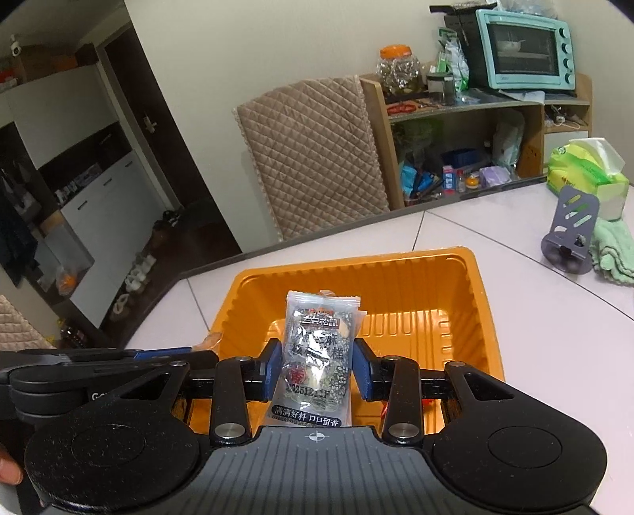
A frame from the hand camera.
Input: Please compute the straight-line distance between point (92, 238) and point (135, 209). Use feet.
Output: 2.1 feet
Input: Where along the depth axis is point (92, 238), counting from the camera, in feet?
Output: 5.8 feet
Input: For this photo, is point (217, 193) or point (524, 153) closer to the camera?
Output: point (524, 153)
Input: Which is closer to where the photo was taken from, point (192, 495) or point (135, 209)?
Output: point (192, 495)
